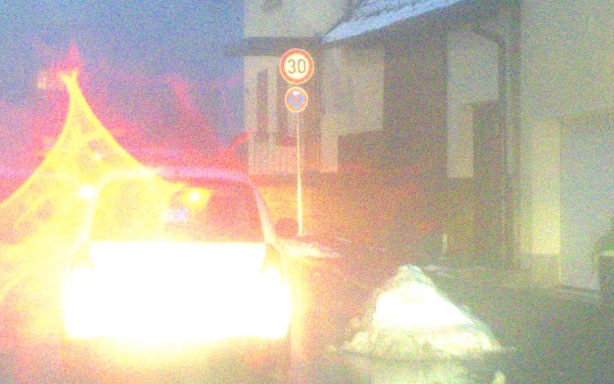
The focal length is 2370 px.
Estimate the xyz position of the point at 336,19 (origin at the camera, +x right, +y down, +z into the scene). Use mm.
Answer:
(519, -3044, 42219)

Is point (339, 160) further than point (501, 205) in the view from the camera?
Yes

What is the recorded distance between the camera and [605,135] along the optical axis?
28682 millimetres

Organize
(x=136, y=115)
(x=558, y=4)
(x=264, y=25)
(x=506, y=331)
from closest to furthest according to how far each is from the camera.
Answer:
1. (x=506, y=331)
2. (x=558, y=4)
3. (x=264, y=25)
4. (x=136, y=115)

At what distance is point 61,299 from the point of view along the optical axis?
15.5 metres

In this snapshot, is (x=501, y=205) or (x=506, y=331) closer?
(x=506, y=331)

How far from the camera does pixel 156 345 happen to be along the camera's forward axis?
50.8 feet

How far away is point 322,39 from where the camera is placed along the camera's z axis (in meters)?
40.4

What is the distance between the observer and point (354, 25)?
40.3 metres

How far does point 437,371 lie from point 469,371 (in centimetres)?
24

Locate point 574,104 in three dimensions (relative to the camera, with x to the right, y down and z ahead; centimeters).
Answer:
(320, -104, 2846)

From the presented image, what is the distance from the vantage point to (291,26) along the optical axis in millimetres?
40386

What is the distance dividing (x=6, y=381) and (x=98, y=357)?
65cm

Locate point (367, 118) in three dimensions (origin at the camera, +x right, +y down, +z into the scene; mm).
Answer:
(1025, -1235, 40160)

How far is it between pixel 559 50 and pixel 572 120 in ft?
3.09

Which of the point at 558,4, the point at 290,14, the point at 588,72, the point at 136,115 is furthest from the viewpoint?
the point at 136,115

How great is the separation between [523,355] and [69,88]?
55343 millimetres

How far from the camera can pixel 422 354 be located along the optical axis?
17.7m

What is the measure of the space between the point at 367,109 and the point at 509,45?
8.56 metres

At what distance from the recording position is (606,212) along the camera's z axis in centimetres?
2852

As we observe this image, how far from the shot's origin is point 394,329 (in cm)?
1812

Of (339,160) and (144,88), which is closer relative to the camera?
(339,160)

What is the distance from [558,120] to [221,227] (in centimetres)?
1461
